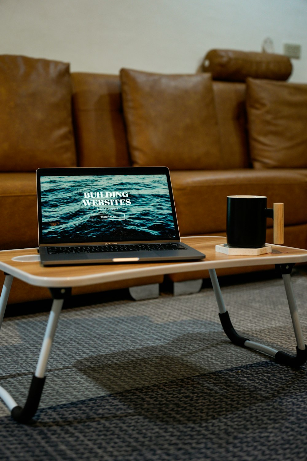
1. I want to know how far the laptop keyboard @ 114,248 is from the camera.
5.0 feet
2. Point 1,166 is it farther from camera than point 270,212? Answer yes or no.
Yes
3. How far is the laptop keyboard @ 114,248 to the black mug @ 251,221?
1.0 feet
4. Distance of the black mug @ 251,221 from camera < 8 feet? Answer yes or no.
Yes
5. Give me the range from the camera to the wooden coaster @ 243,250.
5.0 feet
